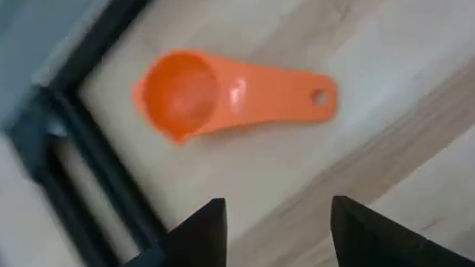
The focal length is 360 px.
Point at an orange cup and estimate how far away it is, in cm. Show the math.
Position in the image: (224, 95)
Edges: (137, 103), (323, 74)
Apparent size = sqrt((323 - 137)**2 + (103 - 74)**2) = 188 px
True size ~ 12.9 cm
Distance = focal length * true size / apparent size = 360 * 12.9 / 188 = 24.7 cm
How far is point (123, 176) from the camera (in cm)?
28.6
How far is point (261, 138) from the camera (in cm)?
25.2
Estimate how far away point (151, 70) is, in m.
0.247
